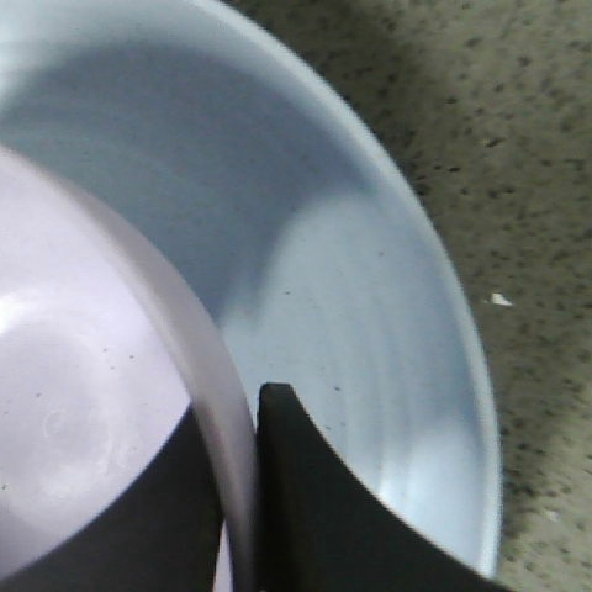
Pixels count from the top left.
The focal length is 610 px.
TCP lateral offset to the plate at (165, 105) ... Left by 1.9 cm.
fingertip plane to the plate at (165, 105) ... 4.9 cm.
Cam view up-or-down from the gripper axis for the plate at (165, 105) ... Up.
